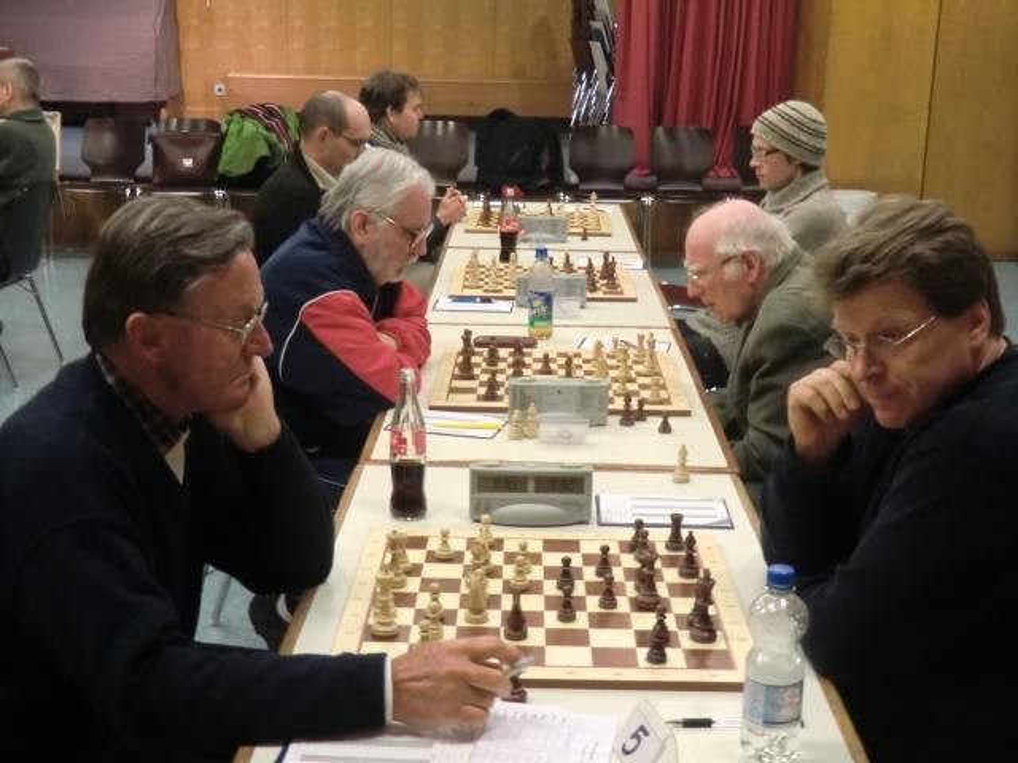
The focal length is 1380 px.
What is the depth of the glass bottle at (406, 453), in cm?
222.1
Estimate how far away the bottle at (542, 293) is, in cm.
353.4
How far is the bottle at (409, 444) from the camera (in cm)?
222.1
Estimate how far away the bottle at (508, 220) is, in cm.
463.1
